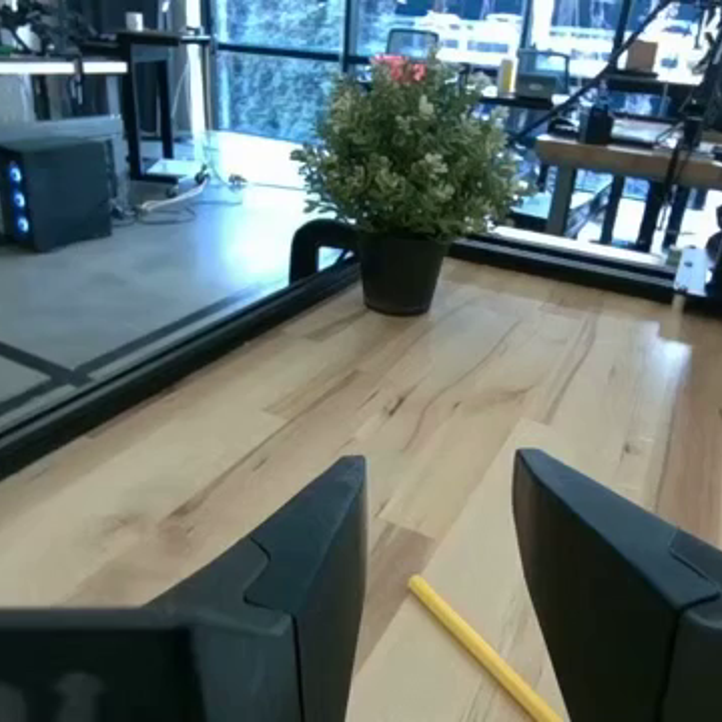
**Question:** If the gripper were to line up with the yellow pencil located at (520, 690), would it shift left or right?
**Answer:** right

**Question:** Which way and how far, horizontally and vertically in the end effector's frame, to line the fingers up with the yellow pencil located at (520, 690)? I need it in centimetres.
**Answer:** right 4.7 centimetres, then down 15.7 centimetres

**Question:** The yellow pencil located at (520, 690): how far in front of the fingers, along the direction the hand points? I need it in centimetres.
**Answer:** 10.5 centimetres

